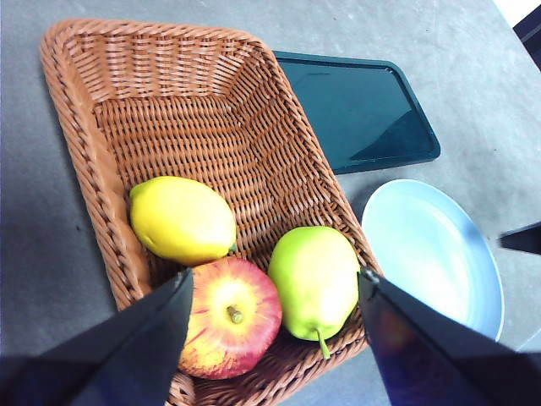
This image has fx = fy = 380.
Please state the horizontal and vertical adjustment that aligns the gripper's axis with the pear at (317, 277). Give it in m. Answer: right 0.026 meters / down 0.066 meters
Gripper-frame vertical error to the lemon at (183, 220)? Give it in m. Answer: down 0.028 meters
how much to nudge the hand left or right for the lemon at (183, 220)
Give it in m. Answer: left 0.062 meters
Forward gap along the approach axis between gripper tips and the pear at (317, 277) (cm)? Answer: 11.8 centimeters
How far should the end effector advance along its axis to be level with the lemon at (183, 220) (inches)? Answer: 5.0 inches
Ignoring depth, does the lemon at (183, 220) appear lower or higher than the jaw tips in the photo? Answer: higher
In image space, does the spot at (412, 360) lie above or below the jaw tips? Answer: below
